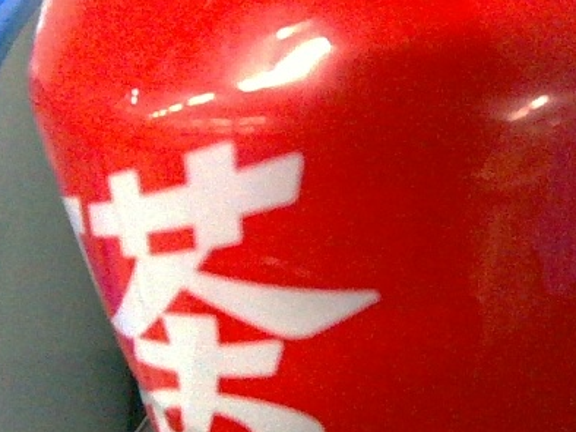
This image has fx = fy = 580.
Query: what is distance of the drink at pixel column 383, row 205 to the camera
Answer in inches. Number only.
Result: 2.4
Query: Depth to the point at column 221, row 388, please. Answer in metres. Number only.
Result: 0.068
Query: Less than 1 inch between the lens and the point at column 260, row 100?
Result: nope
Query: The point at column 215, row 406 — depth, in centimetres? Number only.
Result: 6.8
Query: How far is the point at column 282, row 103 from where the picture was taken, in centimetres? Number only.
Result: 6.4
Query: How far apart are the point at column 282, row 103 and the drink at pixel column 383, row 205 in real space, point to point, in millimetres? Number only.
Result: 16
